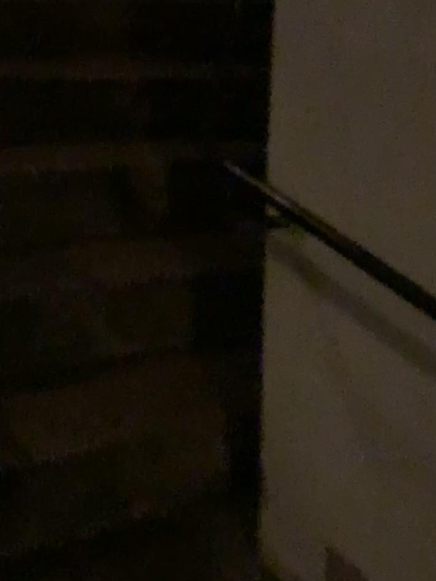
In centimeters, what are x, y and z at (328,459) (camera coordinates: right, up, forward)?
(17, -26, 153)

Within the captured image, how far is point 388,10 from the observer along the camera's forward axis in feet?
4.19

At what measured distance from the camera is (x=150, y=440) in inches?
74.1

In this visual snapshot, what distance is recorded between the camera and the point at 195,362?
215 cm

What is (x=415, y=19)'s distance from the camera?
1.24 m

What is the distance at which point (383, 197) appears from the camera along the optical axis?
1344 millimetres

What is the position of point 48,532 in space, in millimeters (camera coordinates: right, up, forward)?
(-306, -439, 1802)

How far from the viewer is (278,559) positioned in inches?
67.0

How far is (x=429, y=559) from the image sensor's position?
138 centimetres

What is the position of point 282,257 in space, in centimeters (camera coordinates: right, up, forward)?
(10, 5, 156)

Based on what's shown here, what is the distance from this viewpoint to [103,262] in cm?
221

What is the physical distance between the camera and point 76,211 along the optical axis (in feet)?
7.65
